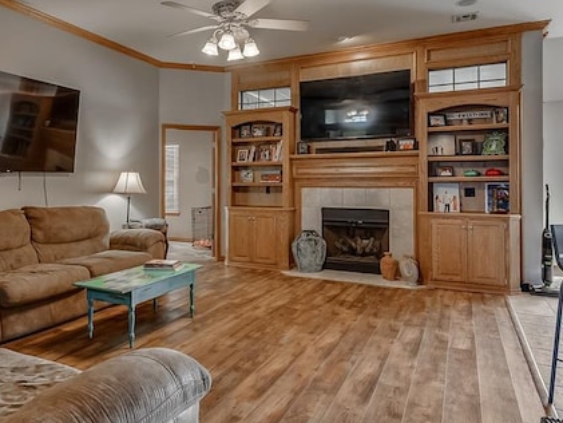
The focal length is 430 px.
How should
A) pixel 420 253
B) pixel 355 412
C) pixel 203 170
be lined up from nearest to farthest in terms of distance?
pixel 355 412 → pixel 420 253 → pixel 203 170

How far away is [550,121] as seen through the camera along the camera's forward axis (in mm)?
7669

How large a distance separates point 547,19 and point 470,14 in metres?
0.89

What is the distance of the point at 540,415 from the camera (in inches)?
97.3

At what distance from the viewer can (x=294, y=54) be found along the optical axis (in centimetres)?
582

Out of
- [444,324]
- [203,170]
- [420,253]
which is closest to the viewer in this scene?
[444,324]

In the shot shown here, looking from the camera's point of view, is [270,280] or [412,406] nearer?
[412,406]

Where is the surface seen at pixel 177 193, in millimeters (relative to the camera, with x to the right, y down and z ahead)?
(-2302, -405, 9317)

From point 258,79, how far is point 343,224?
242cm

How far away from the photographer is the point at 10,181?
4005 millimetres

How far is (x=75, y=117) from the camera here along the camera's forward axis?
4550 mm

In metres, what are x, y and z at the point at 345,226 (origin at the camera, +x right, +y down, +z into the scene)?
(0.84, 0.19, 6.07)

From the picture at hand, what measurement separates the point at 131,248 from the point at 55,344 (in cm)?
157

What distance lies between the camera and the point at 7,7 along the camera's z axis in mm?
3783

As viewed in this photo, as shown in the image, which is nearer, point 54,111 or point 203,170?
point 54,111

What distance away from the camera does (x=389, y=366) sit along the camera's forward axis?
300 centimetres

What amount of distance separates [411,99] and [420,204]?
50.5 inches

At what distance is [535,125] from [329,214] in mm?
2518

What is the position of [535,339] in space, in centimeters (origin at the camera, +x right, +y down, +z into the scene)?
(189, 94, 366)

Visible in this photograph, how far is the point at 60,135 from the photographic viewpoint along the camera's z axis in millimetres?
4410

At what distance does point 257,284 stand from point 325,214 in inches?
56.3

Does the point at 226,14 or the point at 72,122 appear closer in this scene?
the point at 226,14

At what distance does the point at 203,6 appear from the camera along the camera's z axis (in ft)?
13.3
